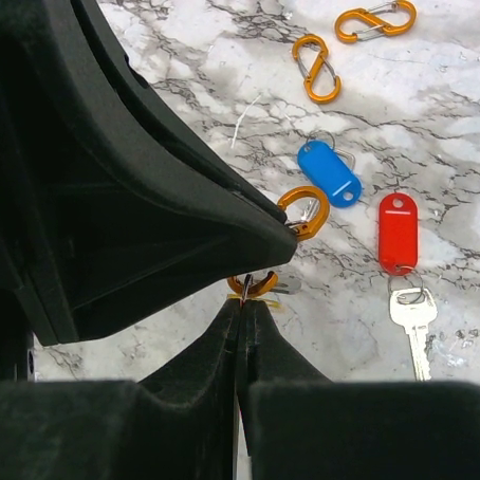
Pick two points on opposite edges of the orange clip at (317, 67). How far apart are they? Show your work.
Actual size: about 1.9 cm
Opposite edges: (303, 74), (329, 63)
Size in pixels = sqrt((329 - 303)^2 + (74 - 63)^2) = 28 px
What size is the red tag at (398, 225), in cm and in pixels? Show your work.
Actual size: about 4.8 cm
Opposite edges: (398, 194), (398, 275)
Size in pixels = 275 - 194 = 81 px
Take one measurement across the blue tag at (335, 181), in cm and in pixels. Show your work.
Actual size: about 4.9 cm
Opposite edges: (304, 144), (354, 203)
Size in pixels = sqrt((354 - 304)^2 + (203 - 144)^2) = 77 px
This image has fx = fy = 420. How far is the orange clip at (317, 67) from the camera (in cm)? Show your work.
Distance from the camera = focal length * actual size / size in pixels = 420 * 1.9 / 28 = 28.5 cm
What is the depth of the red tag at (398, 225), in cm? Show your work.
Distance from the camera = focal length * actual size / size in pixels = 420 * 4.8 / 81 = 24.9 cm
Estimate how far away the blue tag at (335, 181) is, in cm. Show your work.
Distance from the camera = focal length * actual size / size in pixels = 420 * 4.9 / 77 = 26.7 cm
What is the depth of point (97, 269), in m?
0.111
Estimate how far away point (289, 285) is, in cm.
24.9
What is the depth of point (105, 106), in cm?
6.9
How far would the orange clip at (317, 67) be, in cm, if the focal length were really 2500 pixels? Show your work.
Distance from the camera = focal length * actual size / size in pixels = 2500 * 1.9 / 28 = 169.6 cm
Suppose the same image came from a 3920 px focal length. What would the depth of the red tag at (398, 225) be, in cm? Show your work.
Distance from the camera = focal length * actual size / size in pixels = 3920 * 4.8 / 81 = 232.3 cm
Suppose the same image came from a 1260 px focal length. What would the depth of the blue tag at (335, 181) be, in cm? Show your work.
Distance from the camera = focal length * actual size / size in pixels = 1260 * 4.9 / 77 = 80.2 cm
